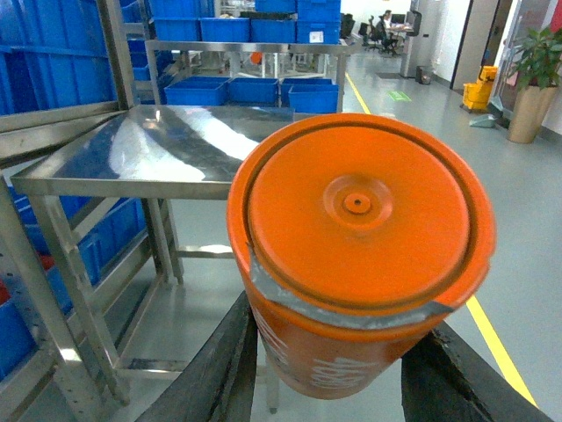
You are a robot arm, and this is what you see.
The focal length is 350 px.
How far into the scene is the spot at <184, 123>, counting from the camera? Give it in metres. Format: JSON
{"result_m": 1.021}
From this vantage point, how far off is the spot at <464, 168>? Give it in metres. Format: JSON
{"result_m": 0.067}
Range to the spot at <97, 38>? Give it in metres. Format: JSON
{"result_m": 1.044}
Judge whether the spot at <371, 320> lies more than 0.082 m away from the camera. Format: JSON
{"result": false}
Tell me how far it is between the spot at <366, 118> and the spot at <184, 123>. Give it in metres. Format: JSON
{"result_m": 1.033}
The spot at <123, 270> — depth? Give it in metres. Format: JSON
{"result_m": 1.249}
